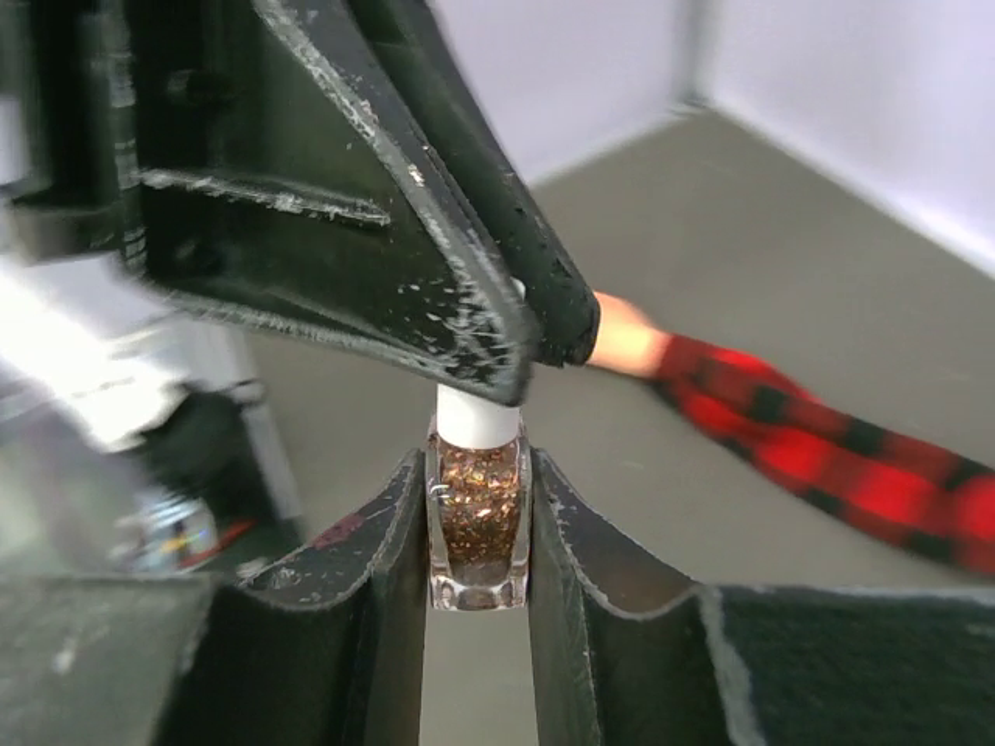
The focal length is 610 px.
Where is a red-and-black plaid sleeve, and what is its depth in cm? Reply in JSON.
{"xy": [910, 493], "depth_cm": 44.9}
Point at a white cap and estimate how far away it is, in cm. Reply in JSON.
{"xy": [474, 423], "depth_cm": 11.9}
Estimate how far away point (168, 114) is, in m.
0.110
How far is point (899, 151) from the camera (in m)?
0.660
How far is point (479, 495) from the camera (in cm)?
12.0
